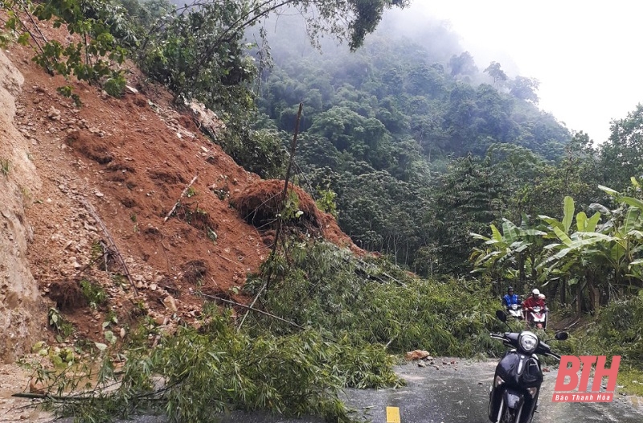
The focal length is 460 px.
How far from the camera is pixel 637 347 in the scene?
21.4 ft

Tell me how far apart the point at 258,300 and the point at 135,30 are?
796 cm

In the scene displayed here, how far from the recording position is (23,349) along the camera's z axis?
4.13m

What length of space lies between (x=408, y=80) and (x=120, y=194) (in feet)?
188

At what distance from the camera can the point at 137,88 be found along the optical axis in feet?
32.6

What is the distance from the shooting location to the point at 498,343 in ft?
23.6

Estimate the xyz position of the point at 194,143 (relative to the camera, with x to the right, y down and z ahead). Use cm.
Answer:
(-263, -140, 940)

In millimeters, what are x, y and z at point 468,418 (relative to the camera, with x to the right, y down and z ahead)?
(1281, 1807, 3977)

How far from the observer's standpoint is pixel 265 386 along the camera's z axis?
137 inches

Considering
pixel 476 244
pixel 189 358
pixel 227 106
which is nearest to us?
pixel 189 358

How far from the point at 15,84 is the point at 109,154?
1.88 metres

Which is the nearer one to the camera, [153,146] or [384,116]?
[153,146]

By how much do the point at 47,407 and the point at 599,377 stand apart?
527 centimetres

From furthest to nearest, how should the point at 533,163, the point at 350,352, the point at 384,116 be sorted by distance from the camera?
the point at 384,116 > the point at 533,163 > the point at 350,352

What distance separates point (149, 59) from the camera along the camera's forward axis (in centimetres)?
1023

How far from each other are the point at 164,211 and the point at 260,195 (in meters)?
1.72

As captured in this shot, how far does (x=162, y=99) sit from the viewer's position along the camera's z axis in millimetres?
10570

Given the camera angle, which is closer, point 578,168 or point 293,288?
point 293,288

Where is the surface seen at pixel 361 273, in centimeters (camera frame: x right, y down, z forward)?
(74, 116, 846)

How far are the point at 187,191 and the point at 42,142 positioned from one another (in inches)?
85.1

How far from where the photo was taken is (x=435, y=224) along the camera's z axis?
18203mm

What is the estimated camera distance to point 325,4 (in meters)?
11.0

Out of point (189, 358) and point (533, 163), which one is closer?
point (189, 358)
